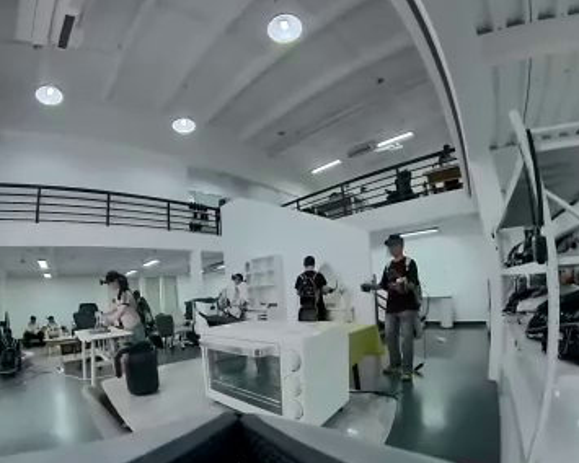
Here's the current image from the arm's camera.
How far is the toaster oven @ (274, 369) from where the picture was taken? Roughly 58.2cm
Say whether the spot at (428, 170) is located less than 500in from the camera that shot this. Yes
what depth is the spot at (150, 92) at Roughly 490.2cm
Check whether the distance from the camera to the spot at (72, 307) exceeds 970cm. No
